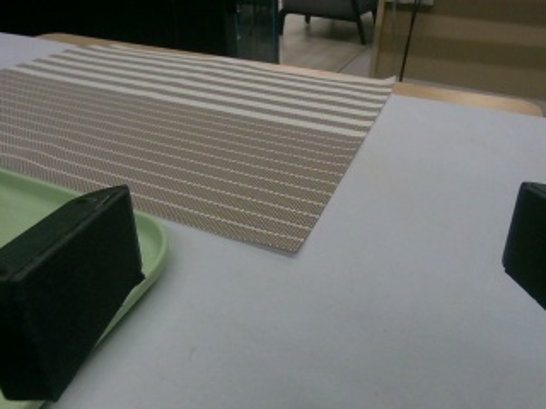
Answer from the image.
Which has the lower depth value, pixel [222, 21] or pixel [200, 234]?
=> pixel [200, 234]
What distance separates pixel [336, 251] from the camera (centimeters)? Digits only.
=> 20.7
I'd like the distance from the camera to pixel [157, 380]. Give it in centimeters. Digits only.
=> 15.3
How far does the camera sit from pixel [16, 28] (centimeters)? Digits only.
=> 109.3
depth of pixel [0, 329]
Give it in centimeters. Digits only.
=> 5.8
